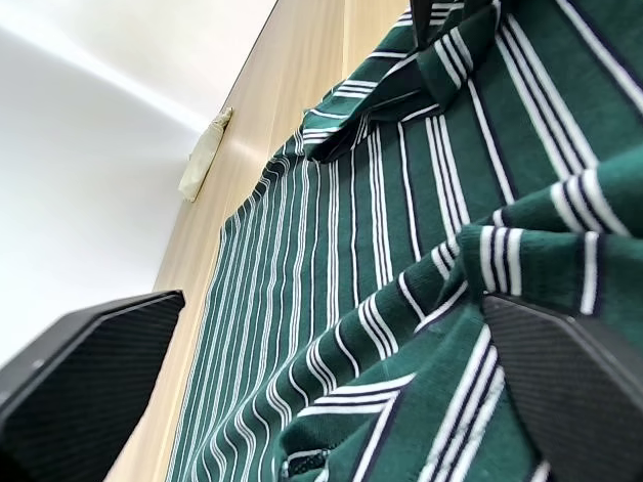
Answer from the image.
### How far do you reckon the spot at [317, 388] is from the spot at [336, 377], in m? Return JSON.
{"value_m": 0.015}

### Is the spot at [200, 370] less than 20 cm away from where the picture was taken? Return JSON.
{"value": false}

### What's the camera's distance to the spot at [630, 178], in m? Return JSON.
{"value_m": 0.071}

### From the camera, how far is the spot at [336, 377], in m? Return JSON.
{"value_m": 0.135}

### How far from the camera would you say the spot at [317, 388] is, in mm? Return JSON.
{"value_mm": 143}

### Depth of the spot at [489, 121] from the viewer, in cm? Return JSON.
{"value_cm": 12.8}

